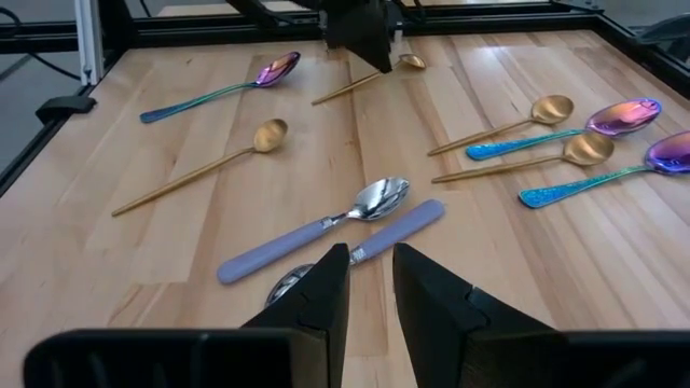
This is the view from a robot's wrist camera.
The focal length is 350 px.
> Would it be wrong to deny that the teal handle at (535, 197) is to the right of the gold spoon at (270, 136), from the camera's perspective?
yes
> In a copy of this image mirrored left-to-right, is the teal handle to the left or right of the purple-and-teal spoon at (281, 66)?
left
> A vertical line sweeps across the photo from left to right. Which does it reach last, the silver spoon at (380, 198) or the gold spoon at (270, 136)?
the silver spoon
